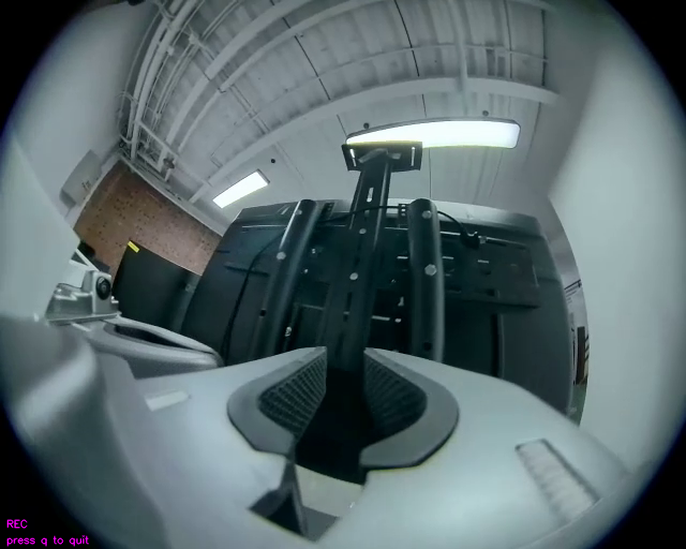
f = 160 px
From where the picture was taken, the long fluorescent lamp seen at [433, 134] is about 76.4 cm away.
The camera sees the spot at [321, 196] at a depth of 203.6 cm.
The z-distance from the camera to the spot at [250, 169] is 173.5 cm.
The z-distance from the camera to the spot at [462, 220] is 36.5 cm.
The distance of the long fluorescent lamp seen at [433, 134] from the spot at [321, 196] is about 155.6 cm.
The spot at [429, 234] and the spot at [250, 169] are 241.6 cm apart.
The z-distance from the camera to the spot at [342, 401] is 21.6 cm.
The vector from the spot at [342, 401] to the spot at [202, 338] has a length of 43.8 cm.
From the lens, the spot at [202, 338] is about 35.8 cm away.
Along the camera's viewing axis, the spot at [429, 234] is 20.6 cm out.
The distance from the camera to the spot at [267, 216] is 54.3 cm.
